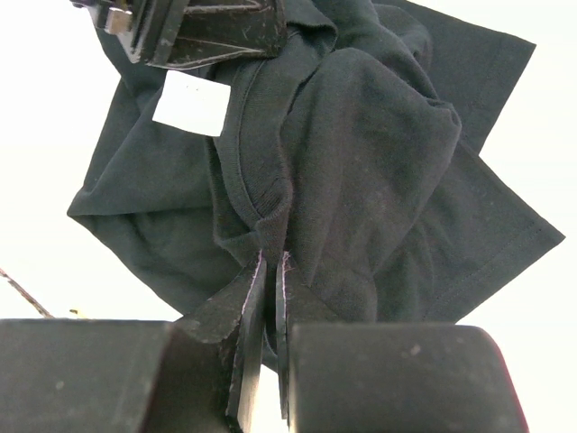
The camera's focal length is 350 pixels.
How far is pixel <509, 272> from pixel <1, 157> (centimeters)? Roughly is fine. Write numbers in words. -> Thirty-seven centimetres
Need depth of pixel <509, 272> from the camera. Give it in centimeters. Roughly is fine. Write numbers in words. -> Twenty-three centimetres
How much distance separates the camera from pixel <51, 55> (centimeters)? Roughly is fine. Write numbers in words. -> Twenty-seven centimetres
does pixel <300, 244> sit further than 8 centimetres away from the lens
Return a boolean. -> True
